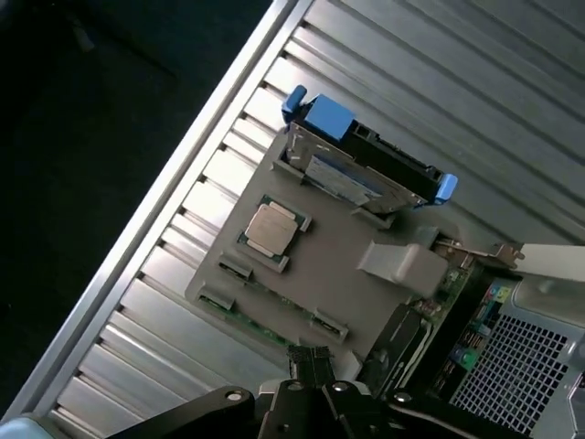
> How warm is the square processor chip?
I can't tell its temperature from a photo.
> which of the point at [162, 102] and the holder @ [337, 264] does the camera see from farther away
the point at [162, 102]
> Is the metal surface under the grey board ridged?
Yes, it has ridges.
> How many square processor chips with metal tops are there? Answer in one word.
One
